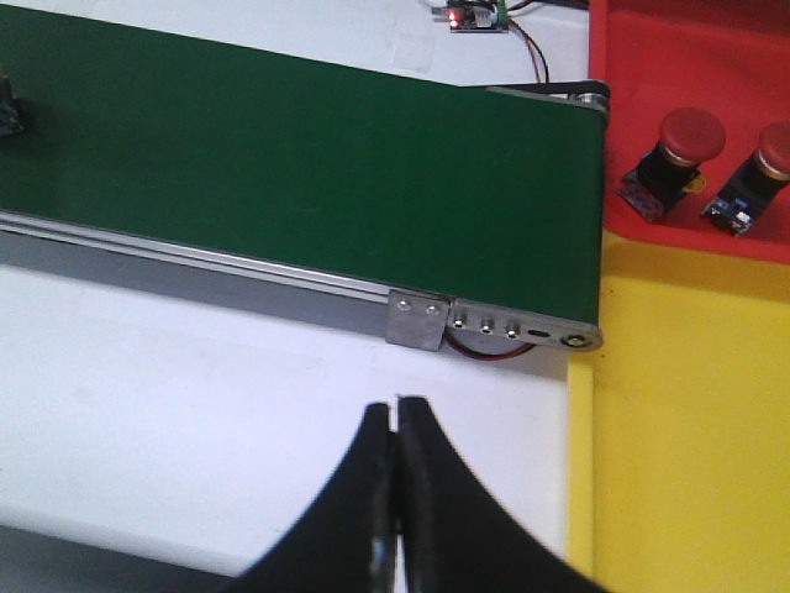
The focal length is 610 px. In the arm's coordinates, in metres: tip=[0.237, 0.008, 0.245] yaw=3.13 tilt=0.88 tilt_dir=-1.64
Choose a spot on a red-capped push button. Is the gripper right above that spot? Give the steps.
Red-capped push button: pixel (693, 135)
Where the gripper would land: (378, 565)
Error right in the image ≈ 0.185 m
Error up in the image ≈ 0.222 m
Image right, in the arm's axes = (cos(yaw), sin(yaw)) = (cos(3.13), sin(3.13)) = (-1.000, 0.012)
Image up, in the arm's axes = (-sin(yaw), cos(yaw)) = (-0.012, -1.000)
Move = error right · image right + error up · image up = 0.185 · (-1.000, 0.012) + 0.222 · (-0.012, -1.000) = (-0.188, -0.220) m
Target = tip + move = (0.237, 0.008) + (-0.188, -0.220) = (0.049, -0.212) m
Length of the move = √((-0.188)² + (-0.220)²) = 0.289 m
Lined up (within 0.02 m)? 0.289 ≥ 0.02, so no
